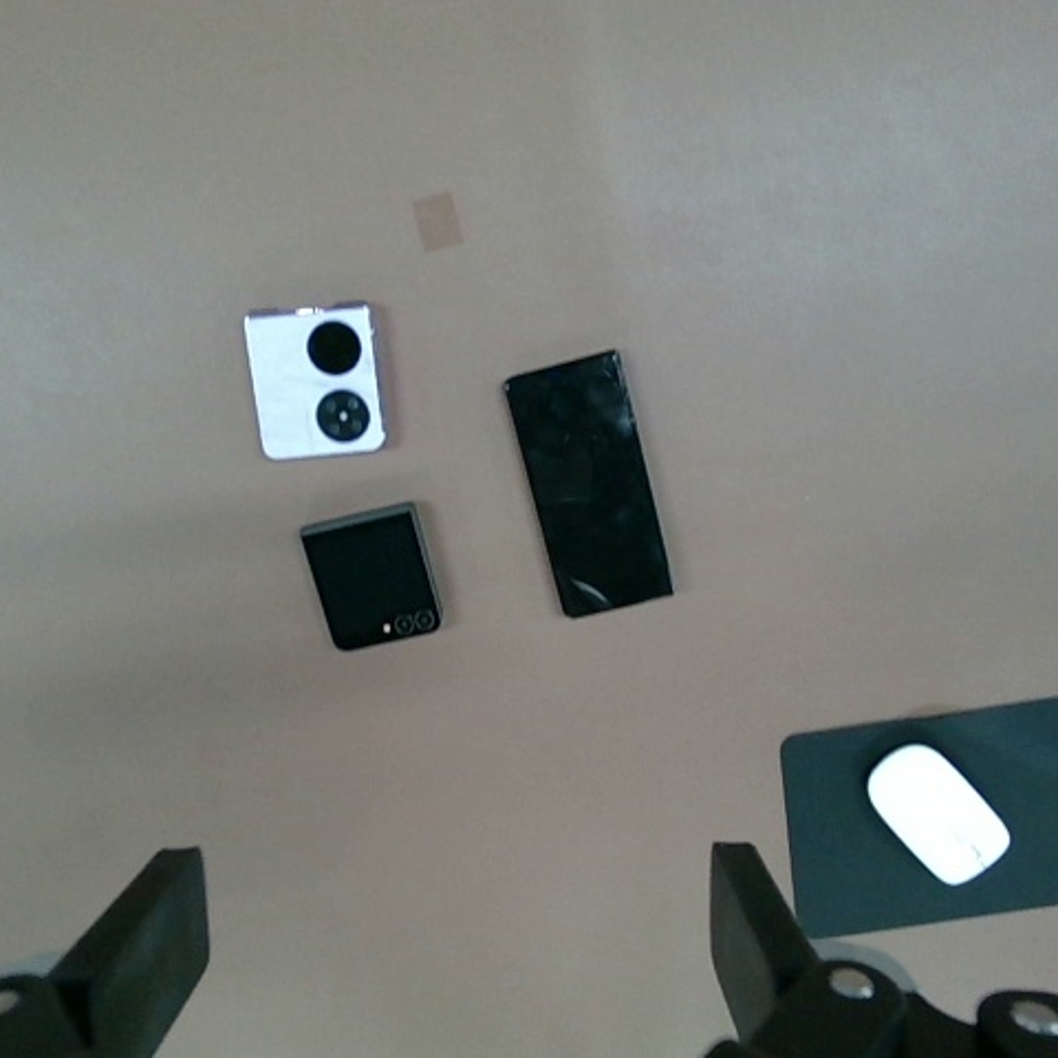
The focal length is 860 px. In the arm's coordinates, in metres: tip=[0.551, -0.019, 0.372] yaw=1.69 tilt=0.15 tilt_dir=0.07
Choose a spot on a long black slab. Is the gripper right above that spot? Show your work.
Long black slab: pixel (587, 479)
Spot straight below the gripper: (504, 495)
Error right in the picture ≈ 0.052 m
Error up in the picture ≈ 0.010 m
Picture right, in the arm's axes = (cos(yaw), sin(yaw)) = (cos(1.69), sin(1.69)) = (-0.119, 0.993)
Picture up, in the arm's axes = (-sin(yaw), cos(yaw)) = (-0.993, -0.119)
Move = error right × picture right + error up × picture up = 0.052 × (-0.119, 0.993) + 0.010 × (-0.993, -0.119) = (-0.016, 0.050) m
New position = tip + move = (0.551, -0.019) + (-0.016, 0.050) = (0.535, 0.031) m
Distance to move = √((-0.016)² + 0.050²) = 0.052 m
Lined up (within 0.02 m)? 0.052 ≥ 0.02, so no
